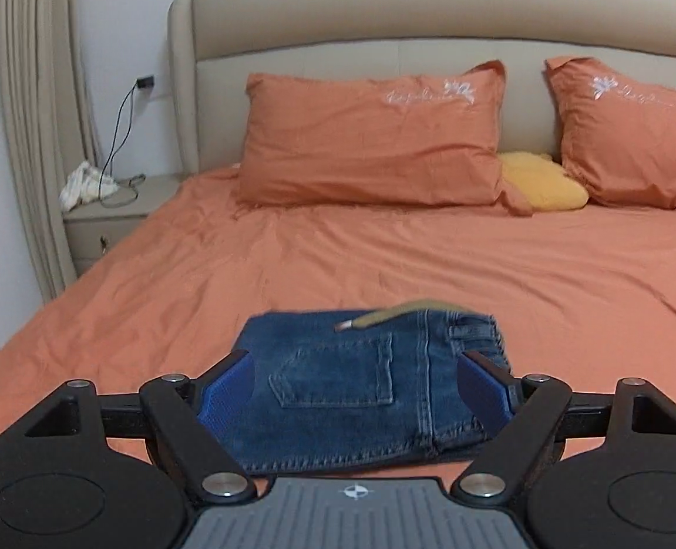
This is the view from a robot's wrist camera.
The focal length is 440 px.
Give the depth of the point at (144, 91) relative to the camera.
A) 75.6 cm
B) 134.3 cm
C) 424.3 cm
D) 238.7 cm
B
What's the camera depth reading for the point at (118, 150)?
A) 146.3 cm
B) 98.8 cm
A
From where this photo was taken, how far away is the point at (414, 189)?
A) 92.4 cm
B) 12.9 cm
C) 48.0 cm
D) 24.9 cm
A
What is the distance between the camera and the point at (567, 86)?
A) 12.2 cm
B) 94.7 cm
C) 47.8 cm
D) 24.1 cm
B
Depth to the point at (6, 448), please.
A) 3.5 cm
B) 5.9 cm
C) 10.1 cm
B
